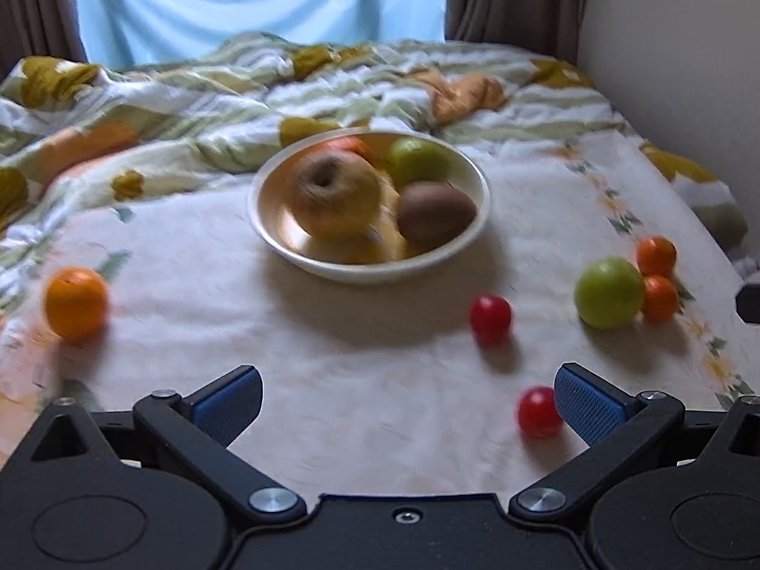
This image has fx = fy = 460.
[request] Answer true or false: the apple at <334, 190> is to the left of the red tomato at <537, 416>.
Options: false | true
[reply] true
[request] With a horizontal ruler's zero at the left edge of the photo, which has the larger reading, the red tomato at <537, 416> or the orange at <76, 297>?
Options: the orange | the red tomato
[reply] the red tomato
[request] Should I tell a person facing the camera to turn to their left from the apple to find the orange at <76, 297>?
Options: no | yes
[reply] no
